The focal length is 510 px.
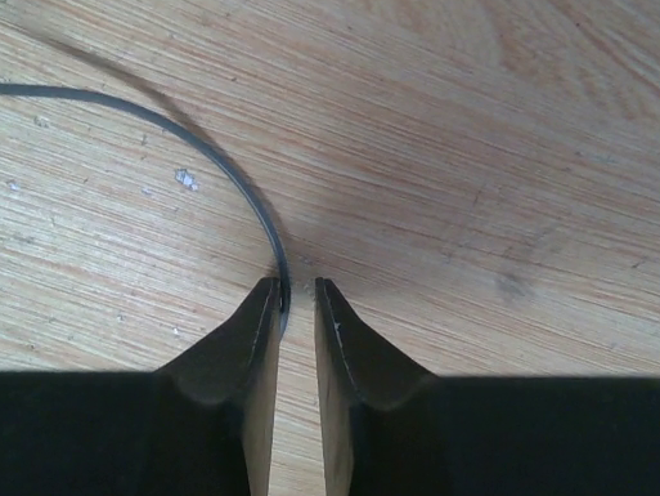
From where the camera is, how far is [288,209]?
142 millimetres

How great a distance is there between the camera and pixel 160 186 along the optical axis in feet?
0.447

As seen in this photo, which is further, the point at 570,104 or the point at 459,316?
the point at 459,316

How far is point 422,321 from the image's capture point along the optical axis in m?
0.163

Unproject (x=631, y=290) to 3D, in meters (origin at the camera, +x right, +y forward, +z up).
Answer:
(0.096, 0.164, -0.013)

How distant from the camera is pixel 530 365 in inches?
6.86

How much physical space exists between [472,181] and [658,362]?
10.0cm

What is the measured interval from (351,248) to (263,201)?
29 mm

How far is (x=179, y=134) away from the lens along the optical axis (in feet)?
0.428

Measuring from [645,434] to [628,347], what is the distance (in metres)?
0.164

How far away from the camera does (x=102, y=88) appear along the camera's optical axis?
0.406ft

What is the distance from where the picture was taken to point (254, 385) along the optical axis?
73mm

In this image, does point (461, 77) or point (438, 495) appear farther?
point (461, 77)

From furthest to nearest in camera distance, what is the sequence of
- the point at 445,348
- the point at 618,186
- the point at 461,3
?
the point at 445,348 > the point at 618,186 > the point at 461,3

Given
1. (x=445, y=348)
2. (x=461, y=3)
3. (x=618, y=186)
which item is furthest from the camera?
(x=445, y=348)

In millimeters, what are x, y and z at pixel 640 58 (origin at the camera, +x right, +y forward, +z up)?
(81, 131, 49)

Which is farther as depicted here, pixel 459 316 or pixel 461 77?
pixel 459 316

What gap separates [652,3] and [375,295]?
0.106 meters

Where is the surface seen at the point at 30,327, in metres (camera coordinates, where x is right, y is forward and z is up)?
(-0.093, 0.153, -0.025)

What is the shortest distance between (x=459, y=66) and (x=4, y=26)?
0.112 meters

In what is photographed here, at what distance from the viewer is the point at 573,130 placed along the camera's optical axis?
0.455 feet

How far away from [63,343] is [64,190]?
52mm

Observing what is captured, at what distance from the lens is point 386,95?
0.428ft
